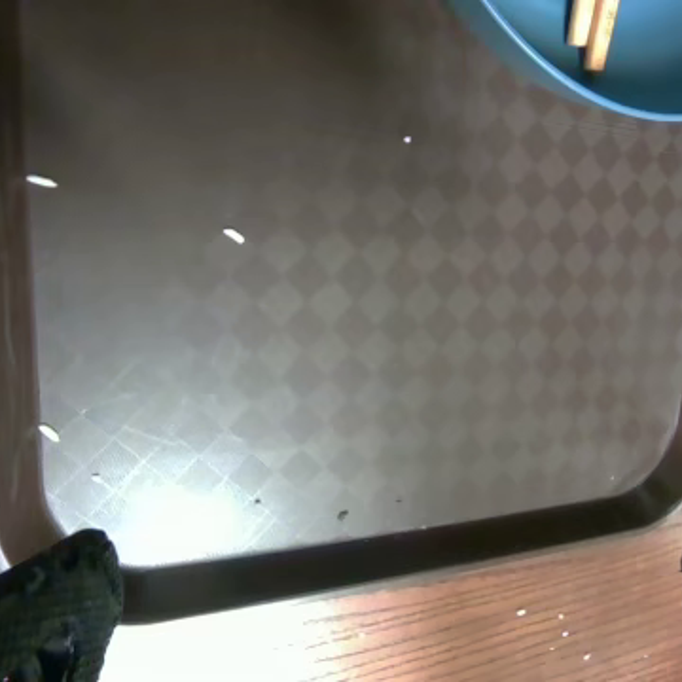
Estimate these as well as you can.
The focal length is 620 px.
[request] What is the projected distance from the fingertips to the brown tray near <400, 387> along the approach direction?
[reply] 13.1 centimetres
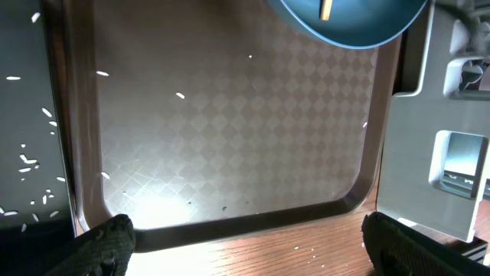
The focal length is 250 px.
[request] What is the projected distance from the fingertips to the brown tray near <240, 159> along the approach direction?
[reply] 12.8 centimetres
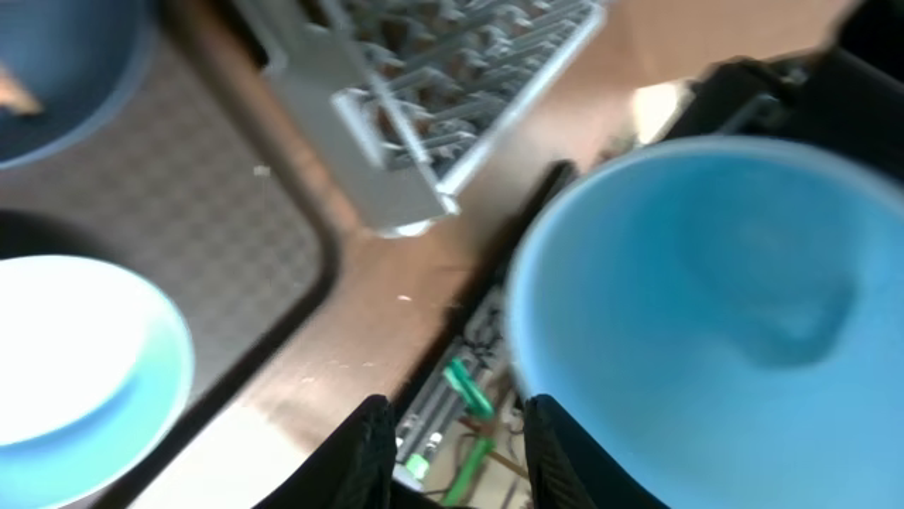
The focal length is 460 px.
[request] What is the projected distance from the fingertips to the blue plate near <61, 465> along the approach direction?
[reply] 9.3 centimetres
